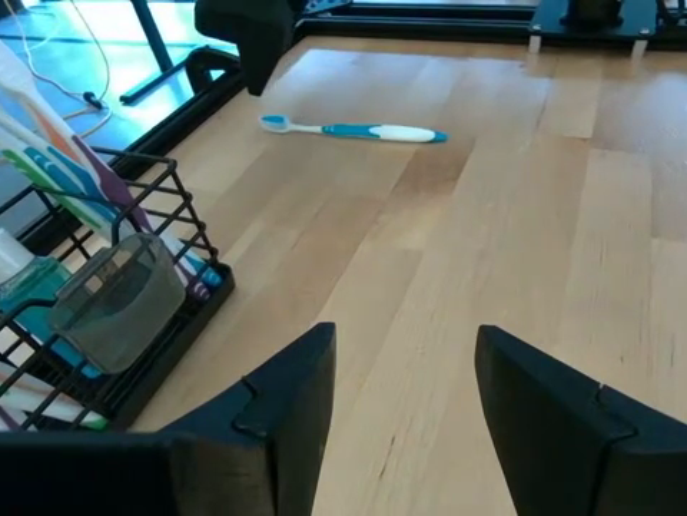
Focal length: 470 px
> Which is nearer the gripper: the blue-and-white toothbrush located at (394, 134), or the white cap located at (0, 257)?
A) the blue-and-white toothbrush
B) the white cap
B) the white cap
